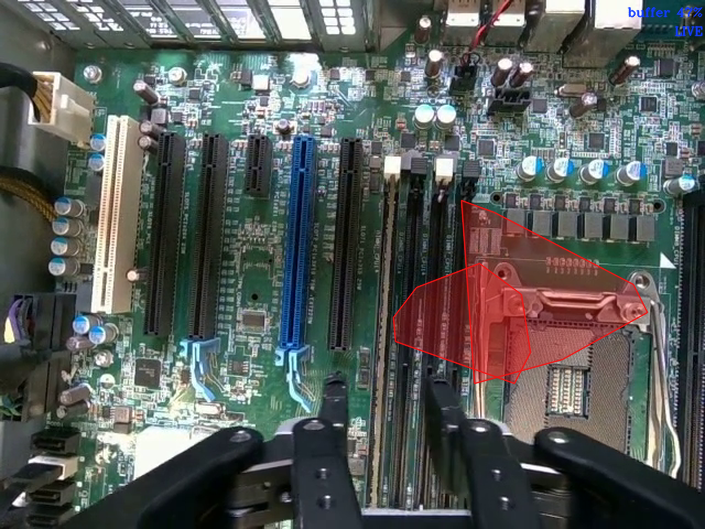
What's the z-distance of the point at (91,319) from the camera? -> Seen from the camera, the point at (91,319) lies at a depth of 19.3 centimeters.
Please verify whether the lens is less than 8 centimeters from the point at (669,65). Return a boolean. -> false
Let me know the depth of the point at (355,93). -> The camera sees the point at (355,93) at a depth of 19.2 centimeters.
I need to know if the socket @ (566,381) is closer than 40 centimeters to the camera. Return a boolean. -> true
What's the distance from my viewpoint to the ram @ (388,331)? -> From where the picture was taken, the ram @ (388,331) is about 18.4 centimeters away.
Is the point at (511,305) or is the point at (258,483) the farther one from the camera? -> Of the point at (511,305) and the point at (258,483), the more distant from the viewpoint is the point at (511,305).
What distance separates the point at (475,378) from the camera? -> Judging by eye, the point at (475,378) is 18.0 centimeters from the camera.
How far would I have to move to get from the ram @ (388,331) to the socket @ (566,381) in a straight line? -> The segment joining the ram @ (388,331) and the socket @ (566,381) has a length of 7.6 centimeters.
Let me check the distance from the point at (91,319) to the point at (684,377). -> The direct distance between the point at (91,319) and the point at (684,377) works out to 25.2 centimeters.
